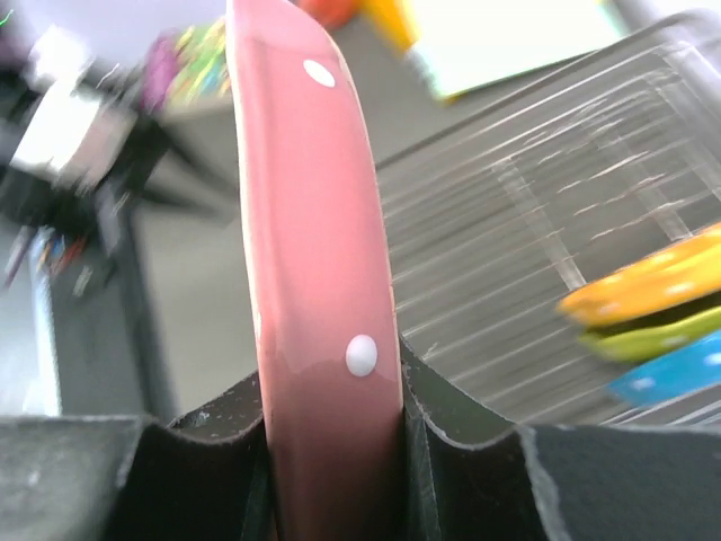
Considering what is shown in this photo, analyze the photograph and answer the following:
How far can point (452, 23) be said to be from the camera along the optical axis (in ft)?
1.85

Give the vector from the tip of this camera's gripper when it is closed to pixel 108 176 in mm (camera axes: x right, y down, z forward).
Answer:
(-169, -87, 152)

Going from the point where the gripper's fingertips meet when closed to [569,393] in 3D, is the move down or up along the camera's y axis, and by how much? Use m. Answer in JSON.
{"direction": "down", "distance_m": 0.096}

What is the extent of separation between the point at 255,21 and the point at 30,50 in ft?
0.94

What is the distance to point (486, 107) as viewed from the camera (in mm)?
536

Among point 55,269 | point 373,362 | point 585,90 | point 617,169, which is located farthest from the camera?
point 55,269

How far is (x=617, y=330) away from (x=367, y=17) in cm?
53.8

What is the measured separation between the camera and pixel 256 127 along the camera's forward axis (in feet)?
0.24

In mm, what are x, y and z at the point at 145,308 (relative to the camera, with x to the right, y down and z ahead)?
(-277, 44, 568)

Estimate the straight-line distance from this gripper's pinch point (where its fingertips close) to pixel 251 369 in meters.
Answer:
0.39

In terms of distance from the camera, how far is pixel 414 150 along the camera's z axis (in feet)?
1.78

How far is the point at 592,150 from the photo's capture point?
0.49m

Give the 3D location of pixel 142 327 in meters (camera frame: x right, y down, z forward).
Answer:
(-0.278, 0.068, 0.561)

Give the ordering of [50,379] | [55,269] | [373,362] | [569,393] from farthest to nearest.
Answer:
1. [55,269]
2. [50,379]
3. [569,393]
4. [373,362]

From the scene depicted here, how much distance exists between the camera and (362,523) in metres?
0.07

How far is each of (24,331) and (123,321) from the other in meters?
0.16

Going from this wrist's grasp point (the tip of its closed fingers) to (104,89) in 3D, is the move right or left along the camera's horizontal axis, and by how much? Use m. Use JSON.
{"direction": "left", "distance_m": 0.146}

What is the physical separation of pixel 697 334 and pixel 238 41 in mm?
300

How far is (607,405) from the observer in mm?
414

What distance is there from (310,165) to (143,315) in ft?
1.85

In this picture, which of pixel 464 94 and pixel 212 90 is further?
pixel 212 90

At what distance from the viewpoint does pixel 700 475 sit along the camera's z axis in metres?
0.03

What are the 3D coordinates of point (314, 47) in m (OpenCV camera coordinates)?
(-0.009, -0.044, 0.085)

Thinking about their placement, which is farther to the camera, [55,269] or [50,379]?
[55,269]

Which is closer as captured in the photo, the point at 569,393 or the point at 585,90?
the point at 569,393

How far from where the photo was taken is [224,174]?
1.955 ft

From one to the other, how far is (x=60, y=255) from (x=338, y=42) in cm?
49.5
